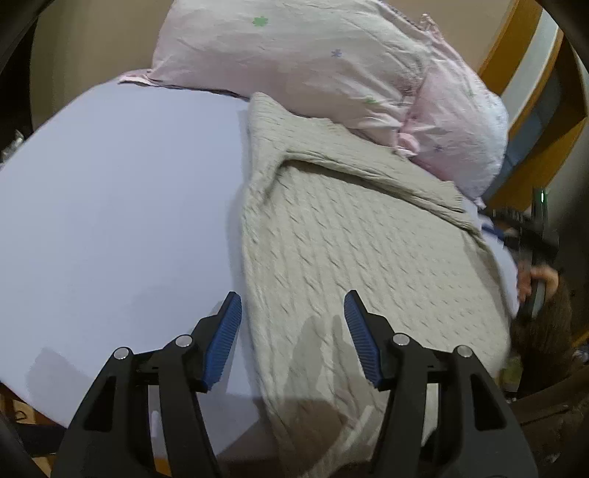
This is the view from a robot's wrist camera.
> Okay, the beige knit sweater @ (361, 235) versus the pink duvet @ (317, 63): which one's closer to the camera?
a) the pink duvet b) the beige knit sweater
b
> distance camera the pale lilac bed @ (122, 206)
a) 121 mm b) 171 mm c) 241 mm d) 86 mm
a
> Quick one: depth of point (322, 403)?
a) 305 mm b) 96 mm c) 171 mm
b
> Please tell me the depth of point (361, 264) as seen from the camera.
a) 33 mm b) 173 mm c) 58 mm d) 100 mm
b
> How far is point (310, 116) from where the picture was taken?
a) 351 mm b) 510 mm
a
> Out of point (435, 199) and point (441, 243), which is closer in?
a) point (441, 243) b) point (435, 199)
a
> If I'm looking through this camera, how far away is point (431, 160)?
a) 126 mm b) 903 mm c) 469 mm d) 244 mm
c
